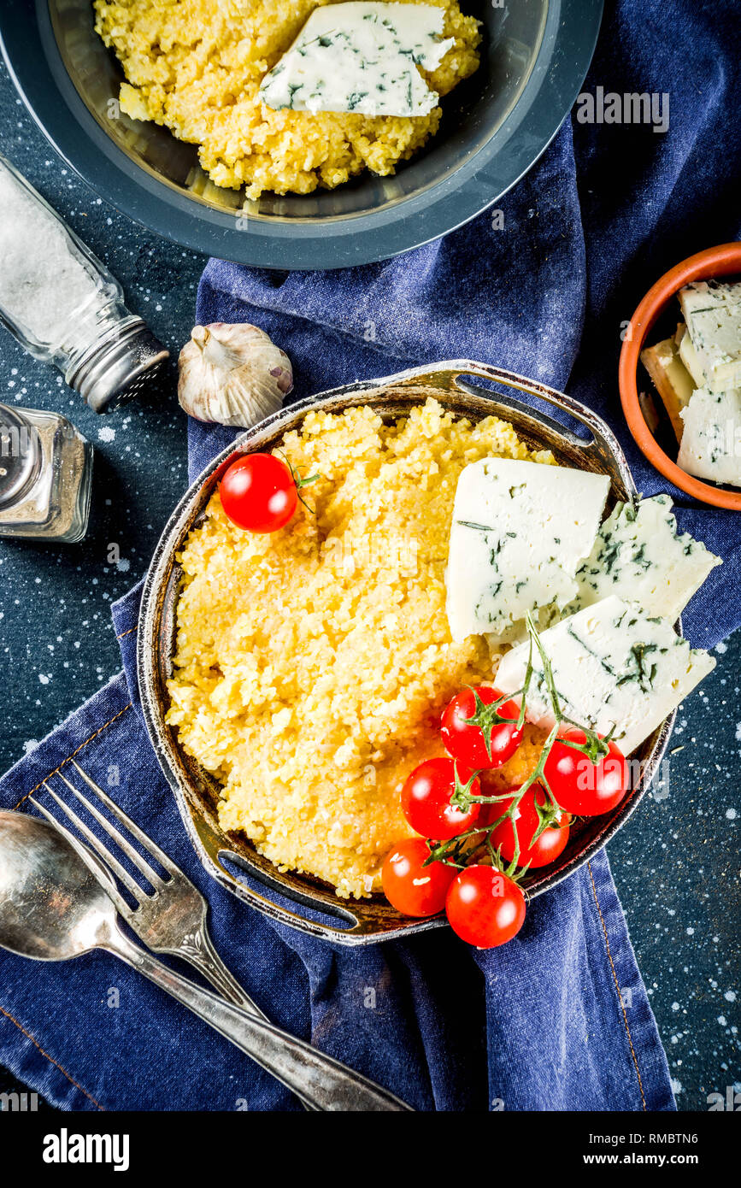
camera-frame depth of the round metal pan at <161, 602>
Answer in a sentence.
The camera sees the round metal pan at <161, 602> at a depth of 0.448 m.
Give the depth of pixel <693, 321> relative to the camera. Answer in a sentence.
The image puts pixel <693, 321> at a depth of 0.448 m.
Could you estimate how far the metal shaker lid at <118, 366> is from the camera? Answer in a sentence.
In this image, the depth of the metal shaker lid at <118, 366> is roughly 0.492 m.
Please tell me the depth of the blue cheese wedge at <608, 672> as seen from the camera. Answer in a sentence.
From the viewpoint of this photo, the blue cheese wedge at <608, 672> is 0.421 m away.
